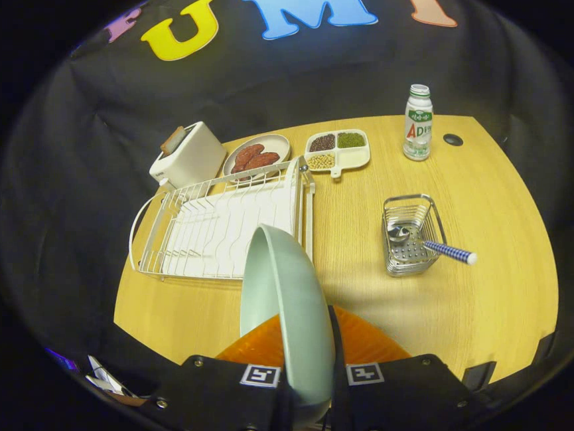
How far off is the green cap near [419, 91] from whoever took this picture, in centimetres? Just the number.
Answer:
27.1
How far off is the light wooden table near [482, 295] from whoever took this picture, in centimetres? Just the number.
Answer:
20.6
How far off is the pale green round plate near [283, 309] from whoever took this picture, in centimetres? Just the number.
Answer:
8.8
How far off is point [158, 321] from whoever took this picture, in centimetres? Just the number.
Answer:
40.9
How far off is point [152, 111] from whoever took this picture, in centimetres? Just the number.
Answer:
65.3
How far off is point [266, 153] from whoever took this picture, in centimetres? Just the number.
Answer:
57.5
